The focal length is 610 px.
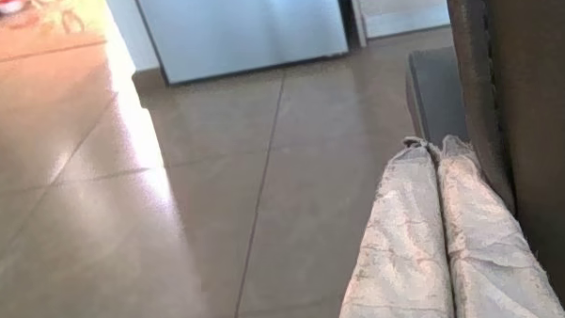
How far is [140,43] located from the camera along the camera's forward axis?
6.627ft

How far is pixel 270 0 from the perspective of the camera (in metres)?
1.924

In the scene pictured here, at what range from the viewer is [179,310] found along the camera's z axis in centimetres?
114.6

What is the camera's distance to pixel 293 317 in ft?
3.447

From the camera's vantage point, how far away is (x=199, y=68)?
6.719 ft
